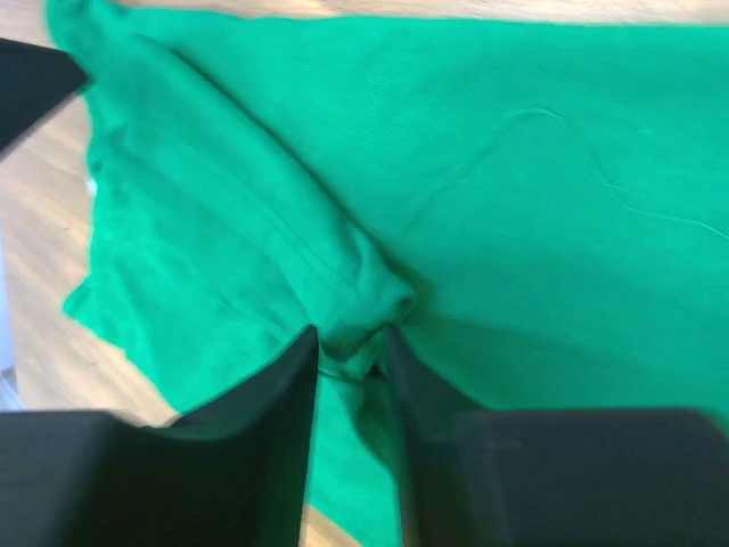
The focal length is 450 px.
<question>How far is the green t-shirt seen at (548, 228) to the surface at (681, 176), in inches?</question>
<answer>1.4 in</answer>
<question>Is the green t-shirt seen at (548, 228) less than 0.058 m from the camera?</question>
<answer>no</answer>
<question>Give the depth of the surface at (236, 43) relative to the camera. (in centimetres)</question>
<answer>18.8 cm</answer>
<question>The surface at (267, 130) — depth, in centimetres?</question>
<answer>19.1 cm</answer>
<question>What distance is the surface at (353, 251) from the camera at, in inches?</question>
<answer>6.8 in</answer>
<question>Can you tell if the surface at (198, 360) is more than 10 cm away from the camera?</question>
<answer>yes</answer>
